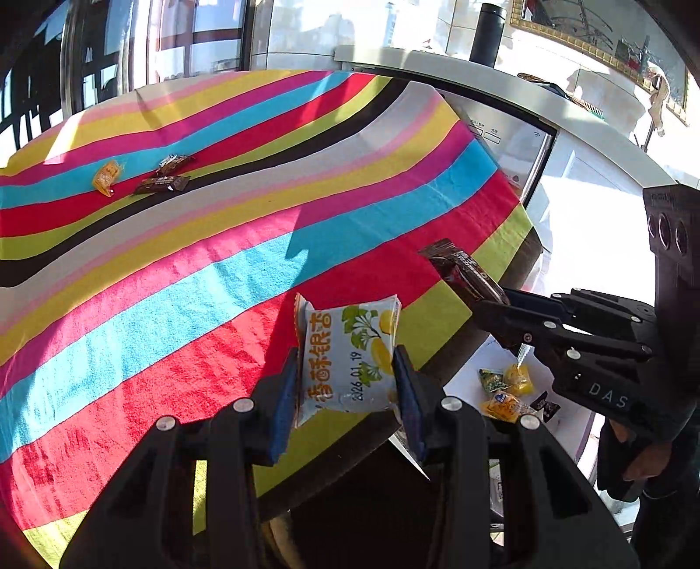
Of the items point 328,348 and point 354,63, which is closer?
point 328,348

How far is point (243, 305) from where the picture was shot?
0.623 feet

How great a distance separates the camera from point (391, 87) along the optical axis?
423 millimetres

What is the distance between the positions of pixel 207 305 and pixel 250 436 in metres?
0.145

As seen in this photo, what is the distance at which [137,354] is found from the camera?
0.145 meters

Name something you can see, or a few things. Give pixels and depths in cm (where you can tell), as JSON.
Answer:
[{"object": "pale snack packet", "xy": [350, 356], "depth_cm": 10.1}, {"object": "orange packet", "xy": [106, 177]}, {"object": "striped tablecloth", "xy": [175, 271], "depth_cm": 20.3}]

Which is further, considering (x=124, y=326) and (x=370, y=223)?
(x=370, y=223)

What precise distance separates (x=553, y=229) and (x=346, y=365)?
0.545m

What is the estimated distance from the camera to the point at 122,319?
160 millimetres

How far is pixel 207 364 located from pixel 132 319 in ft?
0.274

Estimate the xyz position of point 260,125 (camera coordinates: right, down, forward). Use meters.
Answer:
(-0.172, -0.316, 0.439)

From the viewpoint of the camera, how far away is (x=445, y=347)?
0.190m

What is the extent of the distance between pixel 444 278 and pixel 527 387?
38.0 centimetres

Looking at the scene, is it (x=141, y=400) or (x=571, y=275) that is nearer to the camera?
(x=141, y=400)

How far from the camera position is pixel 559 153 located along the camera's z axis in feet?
1.118

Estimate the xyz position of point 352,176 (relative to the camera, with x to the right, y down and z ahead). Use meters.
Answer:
(0.005, -0.165, 0.377)

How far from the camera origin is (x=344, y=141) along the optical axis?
43.0 cm

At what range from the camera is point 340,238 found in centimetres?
26.3
